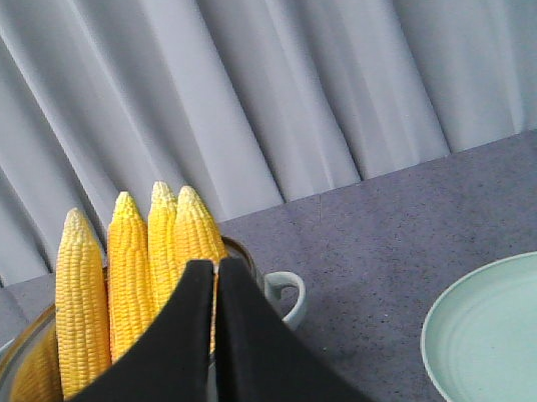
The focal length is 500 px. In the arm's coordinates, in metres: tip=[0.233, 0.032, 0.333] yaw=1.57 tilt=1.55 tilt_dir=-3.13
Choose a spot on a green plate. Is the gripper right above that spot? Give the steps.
Green plate: pixel (480, 327)
Spot straight below the gripper: below the image
Error right in the image ~ 0.116 m
Error up in the image ~ 0.230 m
Image right, in the arm's axes = (cos(yaw), sin(yaw)) = (cos(1.57), sin(1.57)) = (0.001, 1.000)
Image up, in the arm's axes = (-sin(yaw), cos(yaw)) = (-1.000, 0.001)
Move = error right * image right + error up * image up = 0.116 * (0.001, 1.000) + 0.230 * (-1.000, 0.001) = (-0.230, 0.116) m
Target = tip + move = (0.233, 0.032) + (-0.230, 0.116) = (0.003, 0.148) m
Length of the move = sqrt((-0.230)**2 + 0.116**2) = 0.258 m
Lined up (within 0.02 m)? 0.258 >= 0.02, so no
